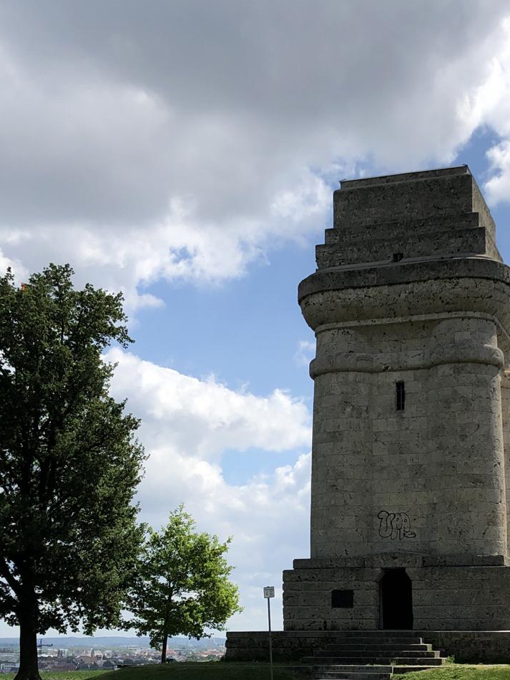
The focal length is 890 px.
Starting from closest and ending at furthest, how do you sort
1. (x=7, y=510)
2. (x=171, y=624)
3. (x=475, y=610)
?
1. (x=475, y=610)
2. (x=7, y=510)
3. (x=171, y=624)

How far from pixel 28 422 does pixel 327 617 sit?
15323 mm

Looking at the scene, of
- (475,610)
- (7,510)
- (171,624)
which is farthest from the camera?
(171,624)

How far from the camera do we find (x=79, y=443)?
35.6m

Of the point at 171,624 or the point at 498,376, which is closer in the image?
the point at 498,376

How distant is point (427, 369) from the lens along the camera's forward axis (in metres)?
29.5

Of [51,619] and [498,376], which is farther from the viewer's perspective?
[51,619]

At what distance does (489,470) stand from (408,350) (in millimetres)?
5013

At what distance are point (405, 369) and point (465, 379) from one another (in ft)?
7.23

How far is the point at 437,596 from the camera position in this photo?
25.8 meters

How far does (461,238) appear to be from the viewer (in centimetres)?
3030

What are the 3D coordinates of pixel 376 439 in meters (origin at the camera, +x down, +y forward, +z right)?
(3.34, 29.58, 4.11)

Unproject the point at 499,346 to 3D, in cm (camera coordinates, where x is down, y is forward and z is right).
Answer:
(22, 3027, 839)

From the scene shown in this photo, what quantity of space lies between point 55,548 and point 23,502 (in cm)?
209

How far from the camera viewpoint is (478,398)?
28.4 metres

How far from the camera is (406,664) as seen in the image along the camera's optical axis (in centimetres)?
2271

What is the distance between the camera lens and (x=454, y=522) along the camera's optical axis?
27238mm

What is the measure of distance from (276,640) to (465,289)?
1283cm

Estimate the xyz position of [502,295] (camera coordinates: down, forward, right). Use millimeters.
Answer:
(-1449, 29473, 8199)

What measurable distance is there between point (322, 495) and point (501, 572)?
21.6ft

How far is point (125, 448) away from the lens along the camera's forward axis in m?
37.3

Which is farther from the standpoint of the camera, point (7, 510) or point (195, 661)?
point (7, 510)

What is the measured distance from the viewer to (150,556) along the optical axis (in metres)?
50.8
